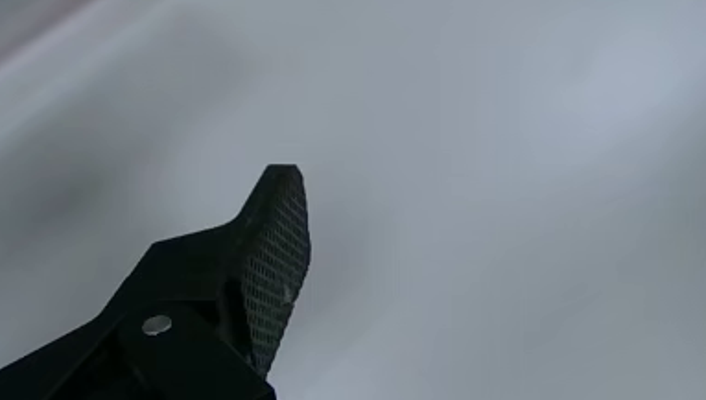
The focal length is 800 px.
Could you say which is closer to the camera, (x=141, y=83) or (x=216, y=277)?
(x=216, y=277)

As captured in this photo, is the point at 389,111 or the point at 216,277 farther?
the point at 389,111

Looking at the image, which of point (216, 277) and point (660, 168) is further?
point (660, 168)

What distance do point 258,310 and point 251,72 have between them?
291 millimetres

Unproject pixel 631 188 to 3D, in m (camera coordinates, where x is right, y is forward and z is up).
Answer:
(0.169, 0.470, 0.006)

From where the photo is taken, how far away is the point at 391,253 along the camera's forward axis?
1.387ft

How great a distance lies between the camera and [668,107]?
485 mm

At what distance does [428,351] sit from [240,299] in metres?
0.305

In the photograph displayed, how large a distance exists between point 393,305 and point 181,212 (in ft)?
0.372

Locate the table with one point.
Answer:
(544, 59)

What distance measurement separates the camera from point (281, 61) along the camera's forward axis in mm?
417

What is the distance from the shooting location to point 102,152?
38.8 centimetres

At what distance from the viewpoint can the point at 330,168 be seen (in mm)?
418

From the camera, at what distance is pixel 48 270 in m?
0.375

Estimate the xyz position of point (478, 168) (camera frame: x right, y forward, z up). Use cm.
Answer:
(7.0, 44.3, 1.7)

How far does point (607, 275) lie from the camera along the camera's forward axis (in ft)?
1.499

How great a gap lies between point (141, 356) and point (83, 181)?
29.2cm

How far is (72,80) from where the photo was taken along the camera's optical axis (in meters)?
0.386
